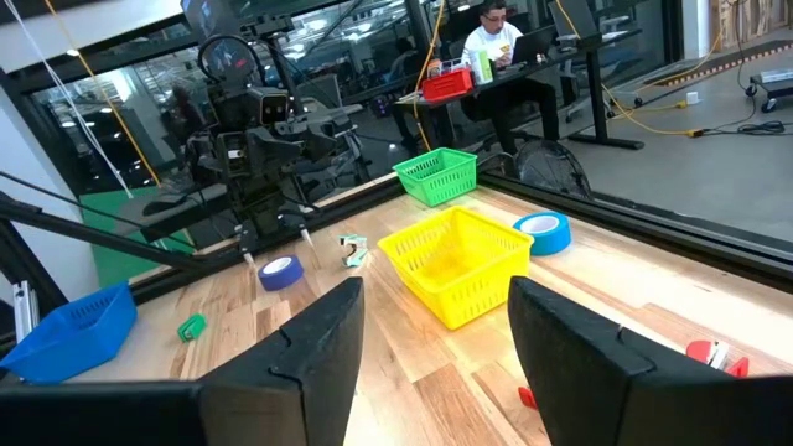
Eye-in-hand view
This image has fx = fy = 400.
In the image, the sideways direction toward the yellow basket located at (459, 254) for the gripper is right.
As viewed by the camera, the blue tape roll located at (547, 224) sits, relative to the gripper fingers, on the right.
